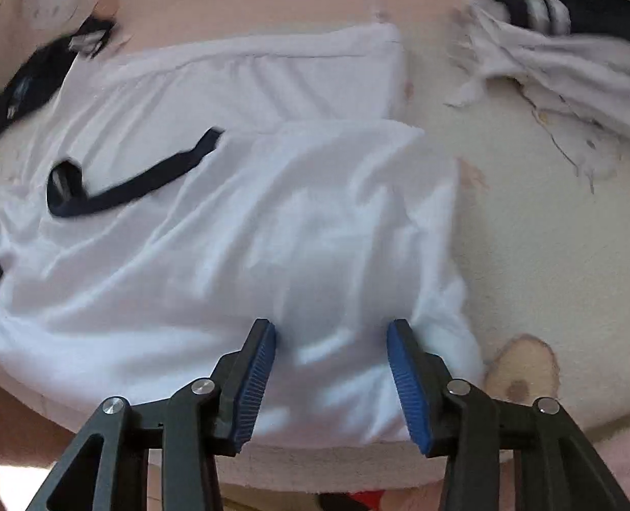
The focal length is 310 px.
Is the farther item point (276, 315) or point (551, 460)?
point (276, 315)

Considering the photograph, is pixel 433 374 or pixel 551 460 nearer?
pixel 551 460

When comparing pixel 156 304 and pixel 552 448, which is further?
pixel 156 304

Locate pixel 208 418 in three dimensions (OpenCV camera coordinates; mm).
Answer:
(-27, 41, 69)

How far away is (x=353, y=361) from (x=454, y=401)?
2.24 inches

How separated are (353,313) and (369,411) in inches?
1.66

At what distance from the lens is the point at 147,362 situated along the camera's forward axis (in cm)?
12.7

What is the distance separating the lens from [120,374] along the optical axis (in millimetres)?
126

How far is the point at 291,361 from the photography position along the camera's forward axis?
12.0cm

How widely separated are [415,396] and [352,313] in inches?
1.88

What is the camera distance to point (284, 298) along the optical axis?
0.411 ft

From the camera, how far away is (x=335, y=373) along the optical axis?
12.0 centimetres

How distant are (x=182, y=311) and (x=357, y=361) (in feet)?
0.262

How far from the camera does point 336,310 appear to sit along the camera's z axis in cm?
12.1

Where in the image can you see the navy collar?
(127, 186)

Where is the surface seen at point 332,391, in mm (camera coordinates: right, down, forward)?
(7, 55, 120)

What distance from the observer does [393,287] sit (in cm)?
12.3

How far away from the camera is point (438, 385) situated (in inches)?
3.00

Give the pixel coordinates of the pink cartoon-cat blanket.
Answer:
[586,242]
